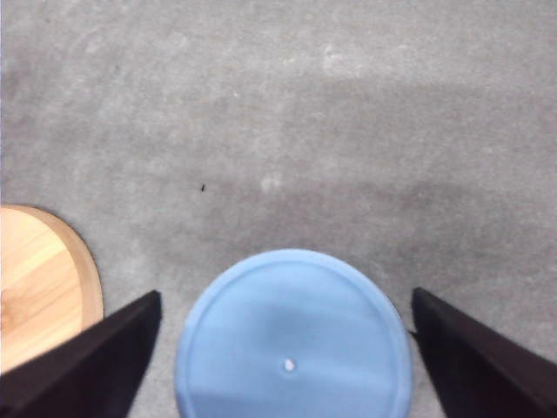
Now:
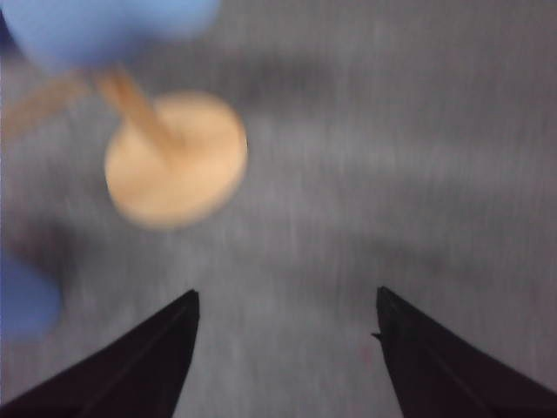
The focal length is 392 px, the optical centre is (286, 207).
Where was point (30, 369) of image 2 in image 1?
out of view
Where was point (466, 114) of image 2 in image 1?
[504, 231]
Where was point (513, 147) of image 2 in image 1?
out of view
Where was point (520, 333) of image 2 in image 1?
out of view
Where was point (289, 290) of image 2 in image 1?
out of view
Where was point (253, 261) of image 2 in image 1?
out of view
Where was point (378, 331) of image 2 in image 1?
on the gripper
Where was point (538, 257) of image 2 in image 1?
out of view
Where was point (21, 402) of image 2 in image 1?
on the gripper
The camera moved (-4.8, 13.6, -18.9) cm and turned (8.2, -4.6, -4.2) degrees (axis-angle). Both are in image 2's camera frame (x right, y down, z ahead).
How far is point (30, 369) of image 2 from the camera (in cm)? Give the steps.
In image 1: out of view, so can't triangulate
Depth by eye ≈ 34.1 cm
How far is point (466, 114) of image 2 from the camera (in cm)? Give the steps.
In image 1: (504, 231)
Lens distortion: small
Without the rotation = (504, 231) rotated by (-8.2, 4.6, 4.2) degrees = (548, 309)
Parallax in y = 309 - 114 = 195 px
Pixels from centre = 309 - 207 = 102 px
Depth = (focal length × move down - pixels from centre × move ahead) / parallax = (392 × 13.6 - 102 × (-18.9)) / 195 = (5331.2 - (-1927.8)) / 195 = 7259 / 195 = 37.2 cm
